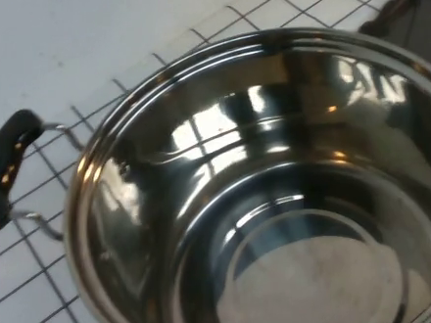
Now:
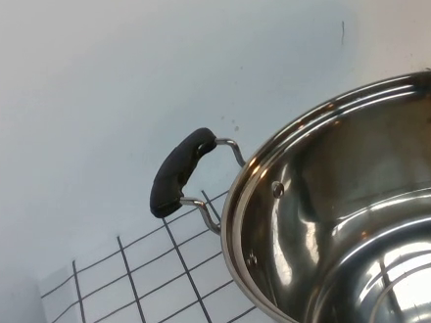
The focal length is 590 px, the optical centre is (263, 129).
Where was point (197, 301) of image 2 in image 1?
[39, 273]
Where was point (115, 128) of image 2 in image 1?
out of view
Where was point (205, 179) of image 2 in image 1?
hidden
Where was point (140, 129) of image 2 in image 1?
out of view
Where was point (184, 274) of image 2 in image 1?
[20, 242]
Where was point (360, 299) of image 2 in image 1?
[214, 260]
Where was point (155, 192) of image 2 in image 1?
out of view
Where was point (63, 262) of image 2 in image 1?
out of view
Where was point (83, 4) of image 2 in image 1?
out of view
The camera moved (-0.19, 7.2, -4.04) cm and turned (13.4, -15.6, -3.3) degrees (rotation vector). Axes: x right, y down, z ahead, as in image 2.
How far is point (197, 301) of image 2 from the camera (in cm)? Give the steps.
Match in image 1: (39, 273)
Lens distortion: small
Without the rotation = (39, 273) rotated by (-13.4, 15.6, 3.3) degrees = (187, 407)
Disparity in y = 407 − 301 = 106 px
Pixels from centre = 407 − 129 = 278 px
Depth = (focal length × move down − pixels from centre × move ahead) / disparity = (590 × 7.2 − 278 × (-4.04)) / 106 = (4248 − (-1123.12)) / 106 = 5371.12 / 106 = 50.7 cm
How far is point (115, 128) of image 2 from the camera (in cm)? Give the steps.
Match in image 1: out of view, so can't triangulate
Depth ≈ 57.7 cm
